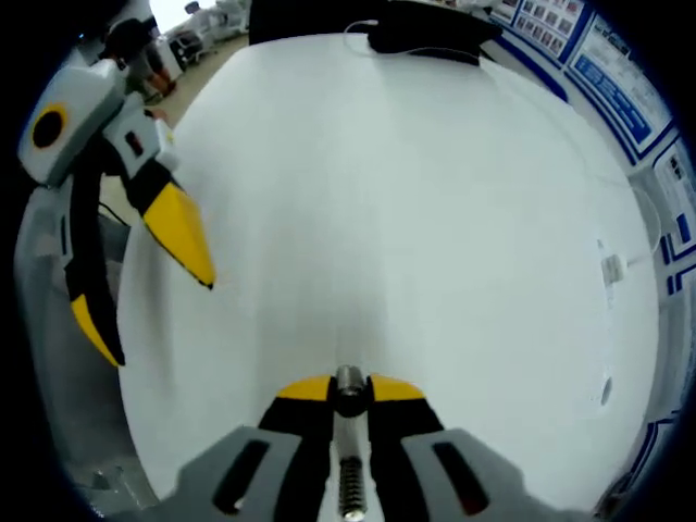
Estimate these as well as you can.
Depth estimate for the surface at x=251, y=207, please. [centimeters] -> I'd say 16.6 centimeters.
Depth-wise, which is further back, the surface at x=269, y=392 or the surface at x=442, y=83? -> Probably the surface at x=442, y=83.
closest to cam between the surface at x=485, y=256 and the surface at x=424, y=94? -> The surface at x=485, y=256.
